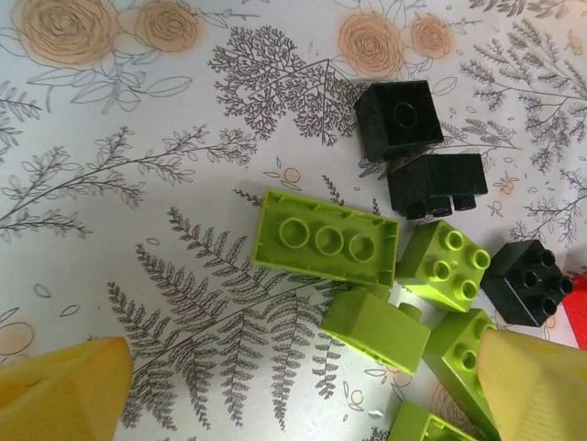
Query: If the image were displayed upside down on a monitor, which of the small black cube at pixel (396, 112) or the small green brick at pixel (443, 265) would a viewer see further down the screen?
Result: the small black cube
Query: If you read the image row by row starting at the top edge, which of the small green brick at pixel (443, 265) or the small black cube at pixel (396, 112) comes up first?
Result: the small black cube
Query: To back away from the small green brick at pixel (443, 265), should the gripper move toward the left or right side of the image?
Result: left
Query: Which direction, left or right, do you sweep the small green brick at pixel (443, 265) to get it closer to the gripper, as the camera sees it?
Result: left
